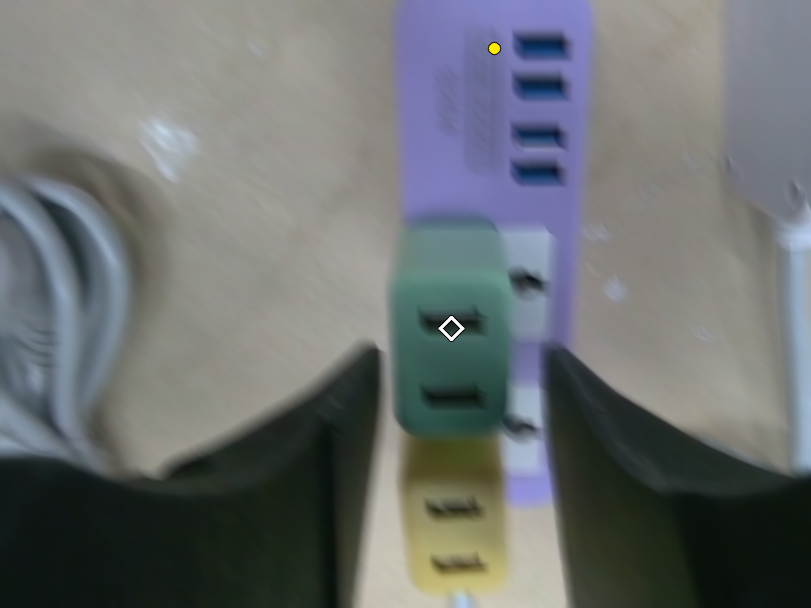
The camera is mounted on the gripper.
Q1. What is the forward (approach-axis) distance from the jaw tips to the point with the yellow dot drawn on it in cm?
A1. 5.4 centimeters.

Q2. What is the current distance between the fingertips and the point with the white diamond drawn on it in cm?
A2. 3.1 centimeters.

